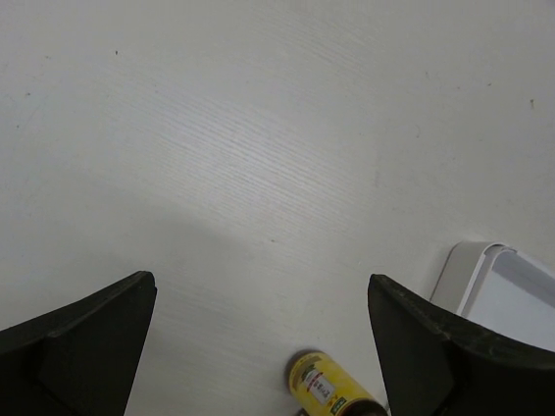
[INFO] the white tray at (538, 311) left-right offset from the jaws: 27.1 centimeters to the right.
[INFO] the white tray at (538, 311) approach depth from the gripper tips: 10.6 centimeters.
